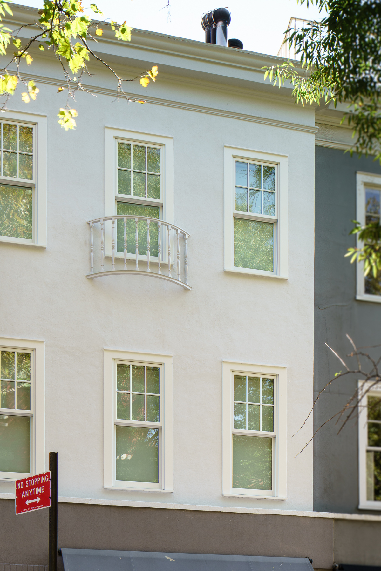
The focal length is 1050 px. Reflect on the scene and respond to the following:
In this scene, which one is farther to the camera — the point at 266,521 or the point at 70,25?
the point at 266,521

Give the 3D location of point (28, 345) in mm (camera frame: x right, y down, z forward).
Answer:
(-2324, 853, 14907)

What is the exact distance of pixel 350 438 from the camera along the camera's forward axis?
55.5ft

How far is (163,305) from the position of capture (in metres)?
16.0

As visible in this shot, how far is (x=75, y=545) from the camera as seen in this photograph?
14593 mm

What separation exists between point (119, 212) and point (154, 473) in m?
4.02

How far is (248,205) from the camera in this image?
17.0 m

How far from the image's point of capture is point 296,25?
18.8m

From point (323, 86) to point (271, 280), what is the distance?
623 centimetres

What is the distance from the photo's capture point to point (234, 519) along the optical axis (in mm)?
15712

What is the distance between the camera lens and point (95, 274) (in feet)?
50.6

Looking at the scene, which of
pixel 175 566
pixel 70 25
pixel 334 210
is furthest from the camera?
pixel 334 210

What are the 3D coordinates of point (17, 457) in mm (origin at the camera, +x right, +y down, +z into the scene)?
(-2465, 2439, 14707)

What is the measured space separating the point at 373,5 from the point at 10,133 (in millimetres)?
7201

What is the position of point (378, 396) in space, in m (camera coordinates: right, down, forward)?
(3.09, 1.83, 17.20)

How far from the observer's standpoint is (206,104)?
16946 mm

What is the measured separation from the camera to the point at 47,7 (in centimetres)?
1035

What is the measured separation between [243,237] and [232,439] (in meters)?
3.27

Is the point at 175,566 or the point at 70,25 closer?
the point at 70,25

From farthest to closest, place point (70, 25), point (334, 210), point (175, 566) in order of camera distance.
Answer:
point (334, 210) → point (175, 566) → point (70, 25)

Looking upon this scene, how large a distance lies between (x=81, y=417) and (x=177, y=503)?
194 cm

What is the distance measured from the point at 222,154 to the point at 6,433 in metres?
5.65
